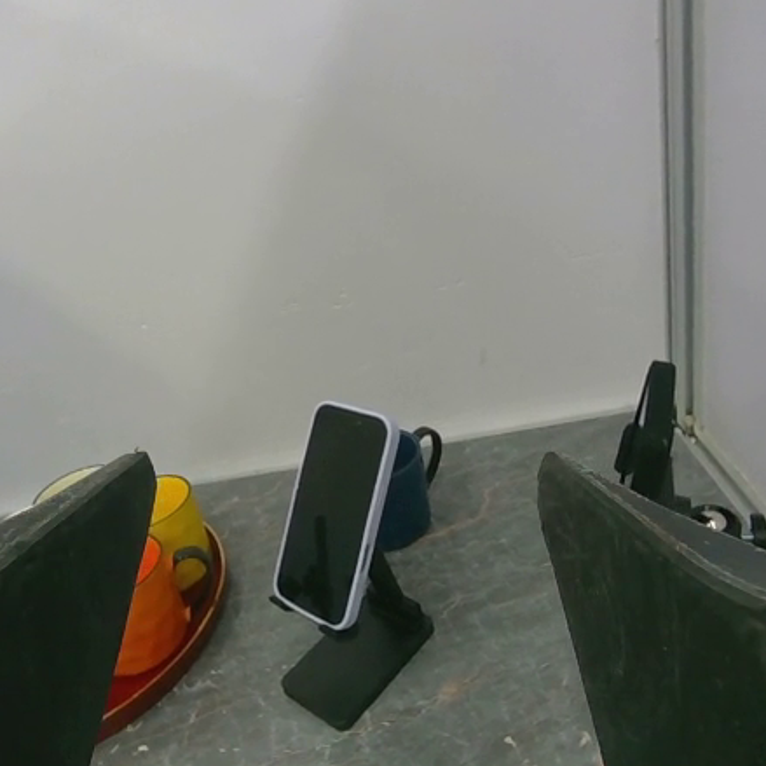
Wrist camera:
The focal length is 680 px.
The image puts the phone stand near (353, 662) at a depth of 52 centimetres.
